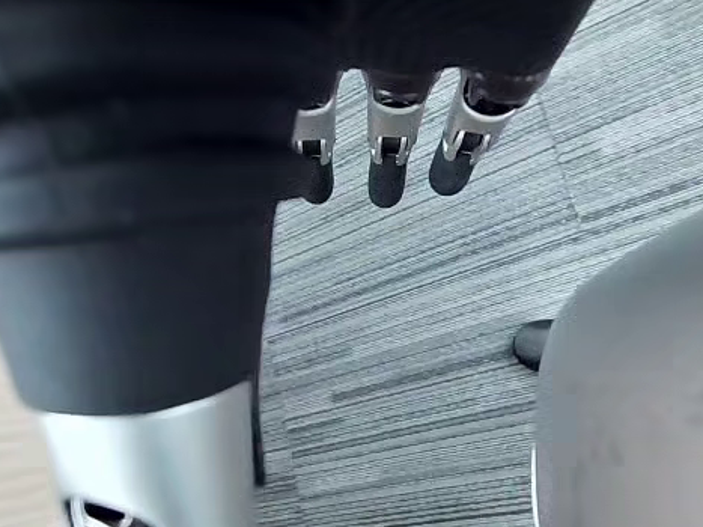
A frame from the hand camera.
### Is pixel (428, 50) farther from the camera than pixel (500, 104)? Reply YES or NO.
NO.

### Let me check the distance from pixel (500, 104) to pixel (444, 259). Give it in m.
Close to 0.509 m.

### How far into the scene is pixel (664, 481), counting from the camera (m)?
Its depth is about 0.077 m.

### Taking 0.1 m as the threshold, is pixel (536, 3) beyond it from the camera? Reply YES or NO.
NO.

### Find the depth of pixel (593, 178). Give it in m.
Estimated at 0.578 m.

